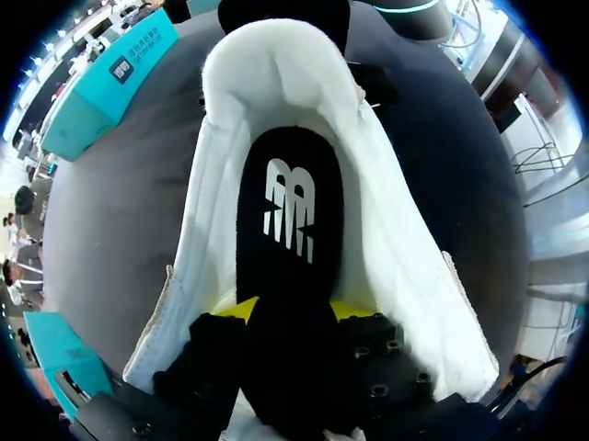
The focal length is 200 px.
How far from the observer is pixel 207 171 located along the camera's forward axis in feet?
0.22

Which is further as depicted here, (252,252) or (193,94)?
(193,94)

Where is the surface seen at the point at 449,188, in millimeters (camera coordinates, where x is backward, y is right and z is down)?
(-139, 149, -35)

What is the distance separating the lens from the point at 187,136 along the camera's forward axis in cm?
17.6

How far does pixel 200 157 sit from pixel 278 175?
5.1 cm

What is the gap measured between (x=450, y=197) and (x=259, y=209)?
170 mm

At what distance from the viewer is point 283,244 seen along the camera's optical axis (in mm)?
107

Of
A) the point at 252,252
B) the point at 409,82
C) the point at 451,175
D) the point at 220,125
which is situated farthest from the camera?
the point at 409,82

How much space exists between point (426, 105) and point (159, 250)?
33.2 cm

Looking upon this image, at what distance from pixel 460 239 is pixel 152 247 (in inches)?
11.59

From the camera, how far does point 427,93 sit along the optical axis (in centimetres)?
16.2

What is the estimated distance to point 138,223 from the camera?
16.2 cm

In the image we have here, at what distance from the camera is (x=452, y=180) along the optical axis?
140 mm

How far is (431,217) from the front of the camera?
13.7 cm

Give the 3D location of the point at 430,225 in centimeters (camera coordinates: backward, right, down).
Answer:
(-13.6, 11.6, 0.0)

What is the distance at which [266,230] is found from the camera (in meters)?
0.11

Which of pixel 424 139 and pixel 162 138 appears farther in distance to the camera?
pixel 162 138

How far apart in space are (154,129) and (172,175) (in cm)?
10.1

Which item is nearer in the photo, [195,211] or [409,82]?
[195,211]

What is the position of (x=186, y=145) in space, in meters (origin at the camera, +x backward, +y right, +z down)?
(-0.173, -0.114, -0.085)

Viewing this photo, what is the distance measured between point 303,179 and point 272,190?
0.71 inches

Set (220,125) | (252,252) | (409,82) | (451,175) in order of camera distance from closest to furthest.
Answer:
1. (220,125)
2. (252,252)
3. (451,175)
4. (409,82)

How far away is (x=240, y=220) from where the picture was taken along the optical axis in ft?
0.34
